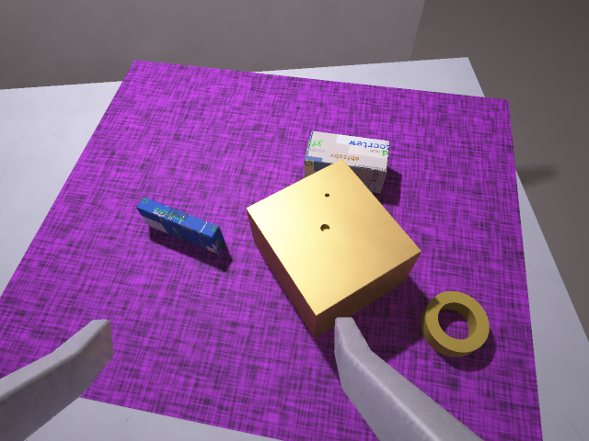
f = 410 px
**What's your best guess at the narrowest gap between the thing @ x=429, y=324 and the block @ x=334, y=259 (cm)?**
2.9 cm

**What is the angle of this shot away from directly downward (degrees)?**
30 deg

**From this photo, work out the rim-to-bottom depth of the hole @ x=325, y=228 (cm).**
0.5 cm

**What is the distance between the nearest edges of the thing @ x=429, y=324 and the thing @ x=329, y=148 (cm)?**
12.4 cm

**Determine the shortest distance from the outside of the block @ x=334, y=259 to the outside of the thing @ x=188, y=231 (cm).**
2.9 cm

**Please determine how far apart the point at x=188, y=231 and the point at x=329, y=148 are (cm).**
16.3 cm

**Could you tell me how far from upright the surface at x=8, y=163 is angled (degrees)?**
90 deg

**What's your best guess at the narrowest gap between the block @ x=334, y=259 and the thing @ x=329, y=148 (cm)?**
1.3 cm

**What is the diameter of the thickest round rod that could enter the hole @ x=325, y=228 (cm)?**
0.8 cm

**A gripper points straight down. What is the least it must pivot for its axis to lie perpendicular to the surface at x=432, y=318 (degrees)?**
0 deg

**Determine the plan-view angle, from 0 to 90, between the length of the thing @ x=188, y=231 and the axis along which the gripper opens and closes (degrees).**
25 deg

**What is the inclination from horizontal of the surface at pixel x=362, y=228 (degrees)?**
0 deg

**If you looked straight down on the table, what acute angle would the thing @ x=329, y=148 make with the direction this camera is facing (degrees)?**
76 deg

